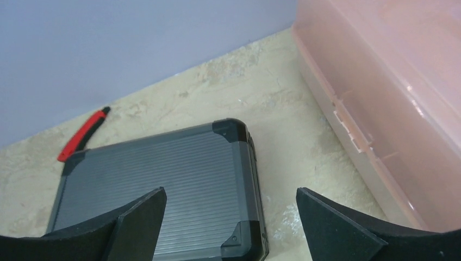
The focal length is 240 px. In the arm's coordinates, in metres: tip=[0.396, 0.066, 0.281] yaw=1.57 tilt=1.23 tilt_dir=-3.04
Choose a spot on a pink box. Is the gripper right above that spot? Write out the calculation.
Pink box: pixel (380, 45)
Where the gripper would land: (275, 231)
Offset right in the picture ~ 0.140 m
Offset up in the picture ~ 0.150 m
Picture right, in the arm's axes = (cos(yaw), sin(yaw)) = (cos(1.57), sin(1.57)) = (0.001, 1.000)
Picture up, in the arm's axes = (-sin(yaw), cos(yaw)) = (-1.000, 0.001)
Move = offset right * picture right + offset up * picture up = 0.140 * (0.001, 1.000) + 0.150 * (-1.000, 0.001) = (-0.150, 0.140) m
Target = tip + move = (0.396, 0.066) + (-0.150, 0.140) = (0.246, 0.206) m
Length of the move = sqrt((-0.150)**2 + 0.140**2) = 0.205 m
Lined up (within 0.02 m)? 0.205 >= 0.02, so no
